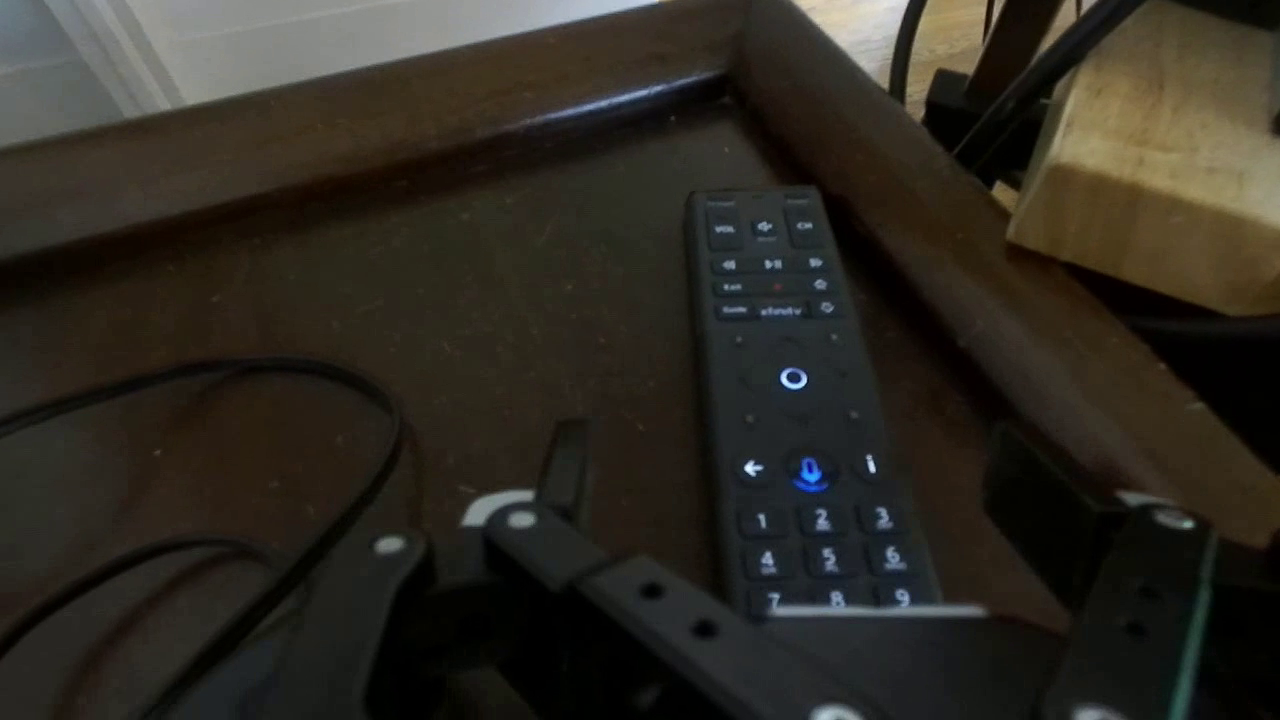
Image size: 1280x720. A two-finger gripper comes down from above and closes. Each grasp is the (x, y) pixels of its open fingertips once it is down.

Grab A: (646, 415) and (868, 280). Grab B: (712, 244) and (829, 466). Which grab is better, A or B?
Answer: A

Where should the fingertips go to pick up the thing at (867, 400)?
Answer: [[656, 393], [890, 378]]

